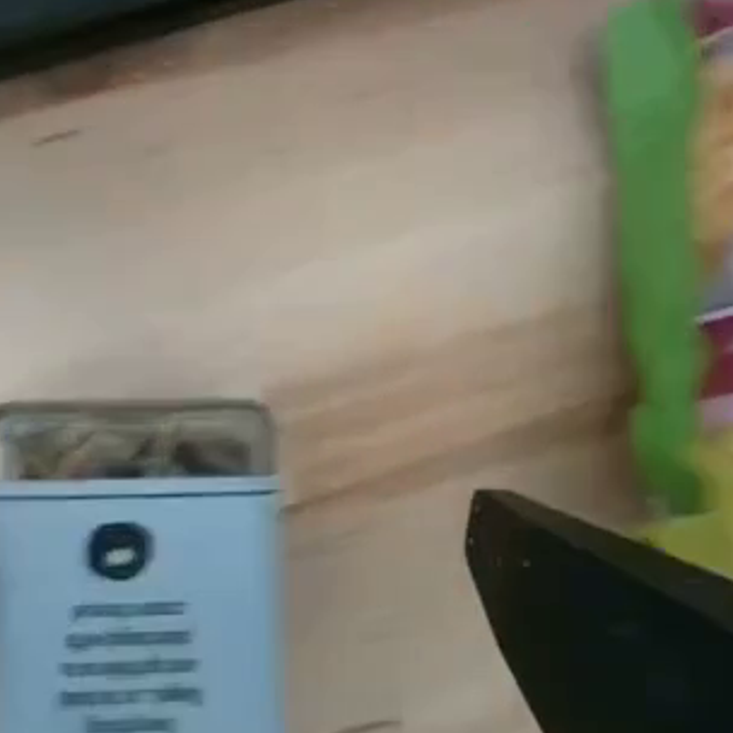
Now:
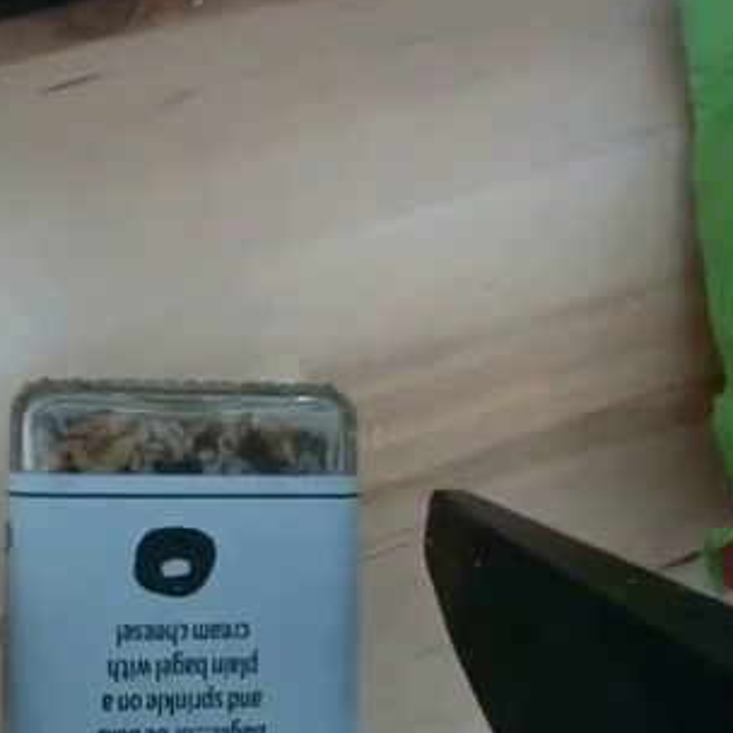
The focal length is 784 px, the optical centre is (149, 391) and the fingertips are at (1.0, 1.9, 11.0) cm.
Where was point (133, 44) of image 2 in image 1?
[110, 103]
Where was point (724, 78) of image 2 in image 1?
[638, 127]
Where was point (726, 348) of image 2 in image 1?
[644, 365]
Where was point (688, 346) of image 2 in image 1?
[602, 366]
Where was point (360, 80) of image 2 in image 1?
[313, 133]
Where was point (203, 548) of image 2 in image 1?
[144, 539]
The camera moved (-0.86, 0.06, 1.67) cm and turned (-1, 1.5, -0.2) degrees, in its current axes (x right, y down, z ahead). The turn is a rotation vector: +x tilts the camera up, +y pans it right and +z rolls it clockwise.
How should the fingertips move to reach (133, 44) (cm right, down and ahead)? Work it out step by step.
In image 1: (110, 103)
Lens distortion: small
Corrected for the turn = (110, 103) rotated by (1, -1.5, 0.2) degrees = (90, 87)
Disparity in x = 90 - 133 = -43 px
Pixels from centre = 90 - 149 = -59 px
Depth = (focal length * move right - pixels from centre * move ahead) / disparity = (784 * (-0.86) - (-59) * 1.67) / (-43) = (-674.24 - (-98.53)) / (-43) = -575.71 / (-43) = 13.4 cm
Right of the camera = (x - centre x) * depth / focal length = (133 - 149) * 13.4 / 784 = -0.3 cm
Down from the camera = (y - centre y) * depth / focal length = (44 - 391) * 13.4 / 784 = -5.9 cm
From the fingertips = (right, down, depth) - fingertips = (-0.3, -5.9, 13.4) - (1.0, 1.9, 11.0) = (-1.3, -7.8, 2.4) cm
Between the fingers? no
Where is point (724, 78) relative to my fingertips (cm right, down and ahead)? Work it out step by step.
In image 1: (638, 127)
Lens distortion: small
Corrected for the turn = (638, 127) rotated by (1, -1.5, 0.2) degrees = (614, 118)
Disparity in x = 614 - 724 = -110 px
Pixels from centre = 614 - 149 = 465 px
Depth = (focal length * move right - pixels from centre * move ahead) / disparity = (784 * (-0.86) - 465 * 1.67) / (-110) = (-674.24 - 776.55) / (-110) = -1450.79 / (-110) = 13.2 cm
Right of the camera ~ 9.8 cm
Down from the camera ~ -5.4 cm
From the fingertips = (right, down, depth) - fingertips = (9.8, -5.4, 13.2) - (1.0, 1.9, 11.0) = (8.8, -7.3, 2.2) cm
Between the fingers? no
